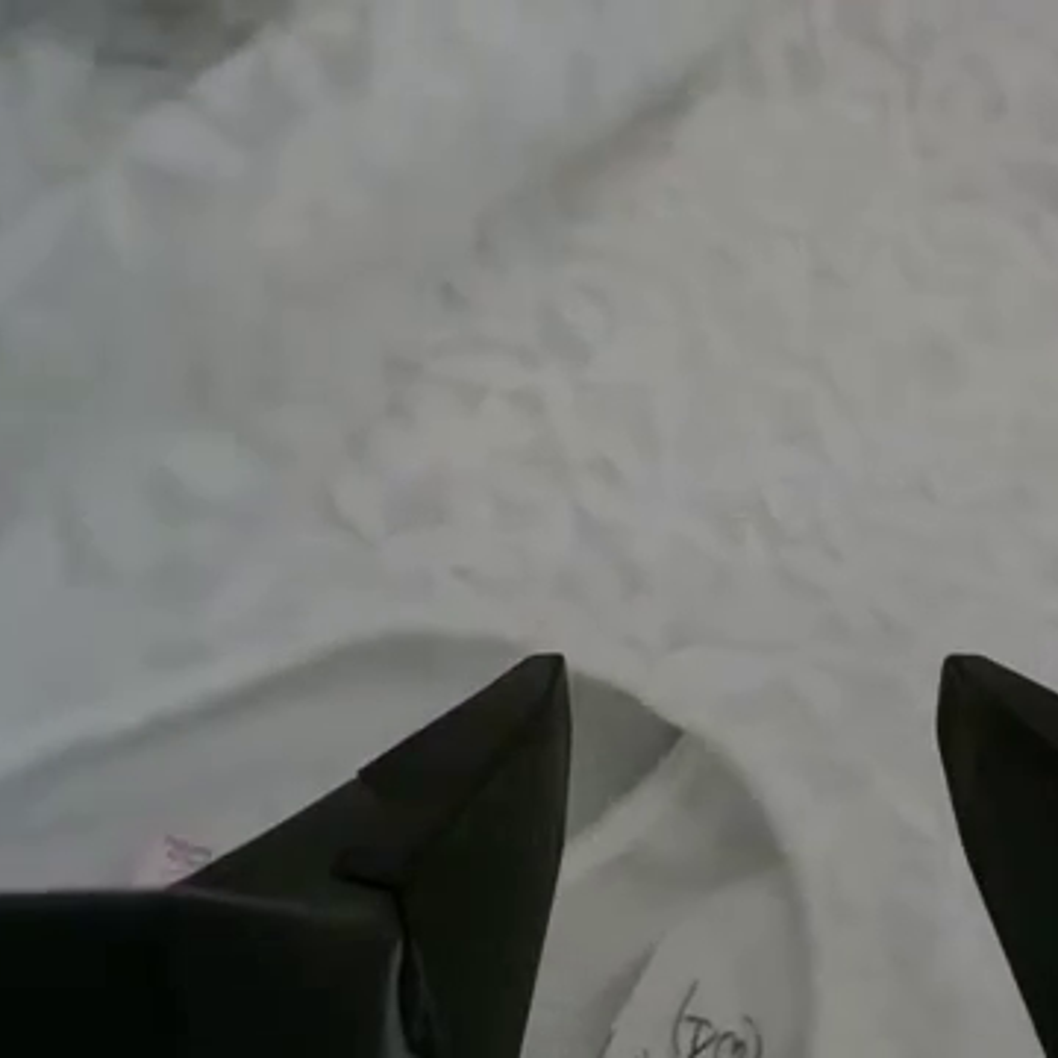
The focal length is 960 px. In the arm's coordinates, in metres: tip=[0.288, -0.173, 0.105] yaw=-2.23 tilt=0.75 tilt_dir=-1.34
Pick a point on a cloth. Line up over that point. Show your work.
Cloth: at (974, 339)
Spot straight below the gripper: (472, 720)
Error right in the image ≈ 0.145 m
Error up in the image ≈ 0.112 m
Image right, in the arm's axes = (cos(yaw), sin(yaw)) = (cos(-2.23), sin(-2.23)) = (-0.612, -0.790)
Image up, in the arm's axes = (-sin(yaw), cos(yaw)) = (0.790, -0.612)
Move = error right * image right + error up * image up = 0.145 * (-0.612, -0.790) + 0.112 * (0.790, -0.612) = (0.000, -0.183) m
Goal = tip + move = (0.288, -0.173) + (0.000, -0.183) = (0.288, -0.356) m
Distance to move = sqrt(0.000^2 + (-0.183)^2) = 0.183 m
Lined up already (within 0.02 m)? 0.183 >= 0.02, so no
